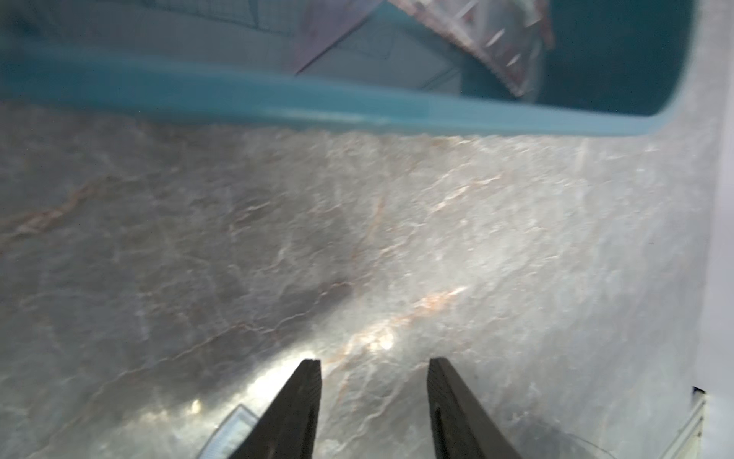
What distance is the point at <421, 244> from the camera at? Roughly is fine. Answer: around 13 cm
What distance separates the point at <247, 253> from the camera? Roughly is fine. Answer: around 10 cm
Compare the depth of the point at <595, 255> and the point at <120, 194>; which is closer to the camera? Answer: the point at <120, 194>
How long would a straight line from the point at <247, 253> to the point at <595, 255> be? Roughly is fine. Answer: around 27 cm
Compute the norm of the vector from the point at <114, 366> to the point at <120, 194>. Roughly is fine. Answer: around 5 cm
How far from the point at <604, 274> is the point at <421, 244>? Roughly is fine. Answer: around 21 cm
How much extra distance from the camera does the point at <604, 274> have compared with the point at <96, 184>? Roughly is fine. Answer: around 15 cm
